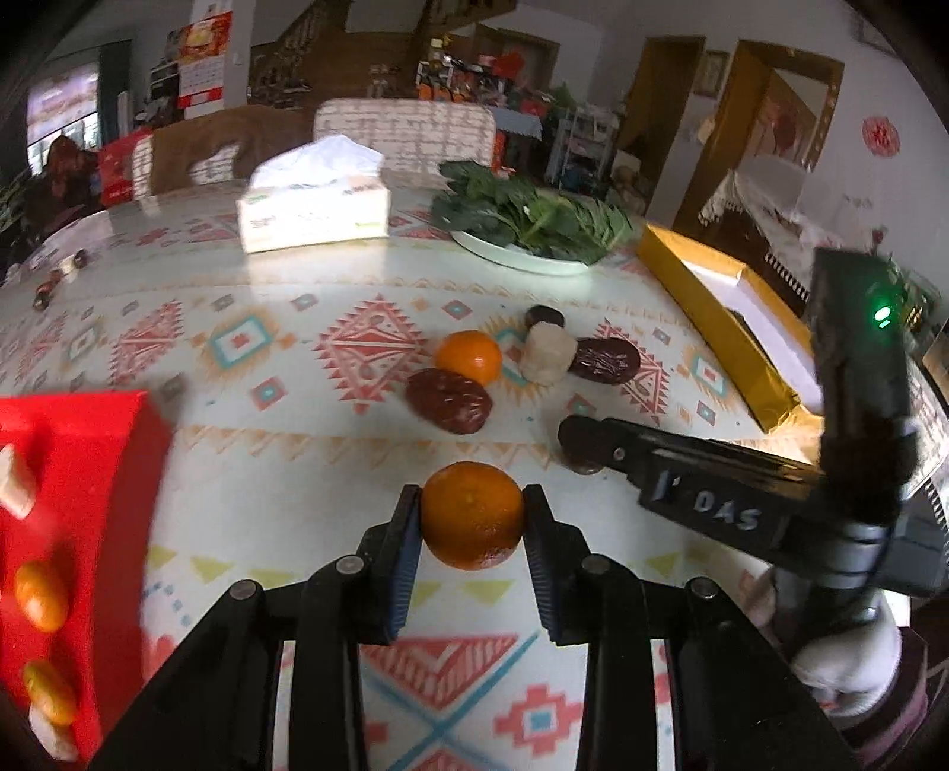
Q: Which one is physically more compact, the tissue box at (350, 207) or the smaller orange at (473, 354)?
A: smaller orange
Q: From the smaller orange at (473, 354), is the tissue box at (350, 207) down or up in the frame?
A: up
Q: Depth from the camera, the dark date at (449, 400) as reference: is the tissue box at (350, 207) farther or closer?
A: farther
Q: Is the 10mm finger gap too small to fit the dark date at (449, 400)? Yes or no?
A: Yes.
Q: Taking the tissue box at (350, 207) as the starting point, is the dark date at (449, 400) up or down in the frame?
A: down
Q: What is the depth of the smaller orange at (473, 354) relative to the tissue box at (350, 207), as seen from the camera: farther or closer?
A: closer
